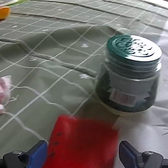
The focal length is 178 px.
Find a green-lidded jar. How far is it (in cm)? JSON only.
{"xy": [130, 82], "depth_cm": 18.6}
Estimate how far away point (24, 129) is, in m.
0.19
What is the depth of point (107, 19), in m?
0.48
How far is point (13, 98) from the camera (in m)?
0.22
